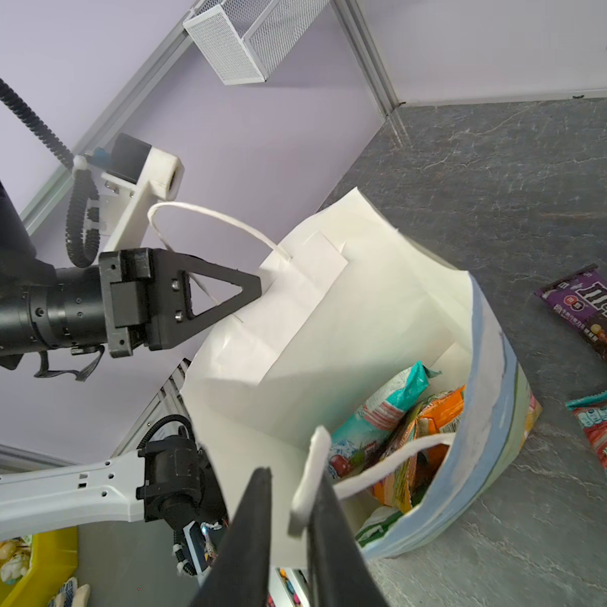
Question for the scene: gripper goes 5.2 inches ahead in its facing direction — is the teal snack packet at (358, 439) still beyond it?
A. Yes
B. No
A.

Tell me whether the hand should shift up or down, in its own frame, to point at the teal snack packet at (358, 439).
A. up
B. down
B.

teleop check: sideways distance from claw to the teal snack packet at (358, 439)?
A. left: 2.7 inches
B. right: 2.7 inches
B.

